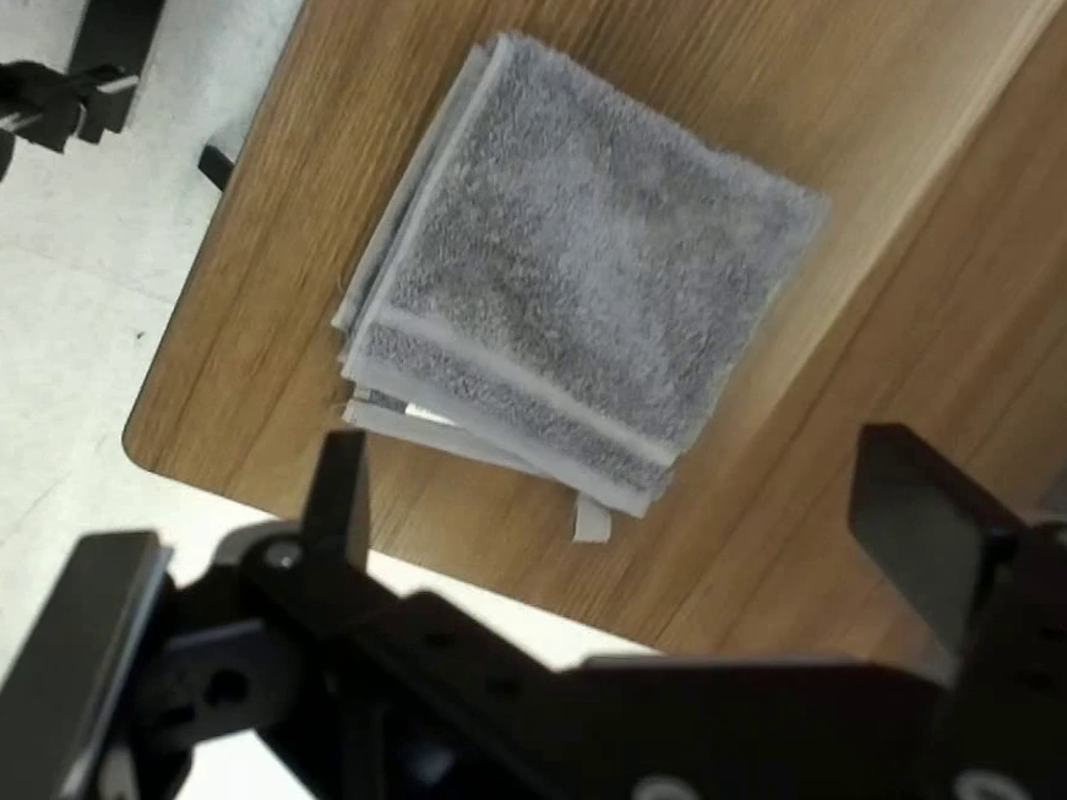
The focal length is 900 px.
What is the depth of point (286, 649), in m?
0.11
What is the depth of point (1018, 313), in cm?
43.2
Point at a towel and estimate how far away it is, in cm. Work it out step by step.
Pixel: (587, 246)
Edge pixels: (399, 186), (730, 367)
Span in the image = sqrt((730 - 399)**2 + (367 - 186)**2) = 377 px
Actual span ~ 17.1 cm
Distance from the camera = focal length * actual span / span in the image = 900 * 17.1 / 377 = 40.8 cm
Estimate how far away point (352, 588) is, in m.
0.10
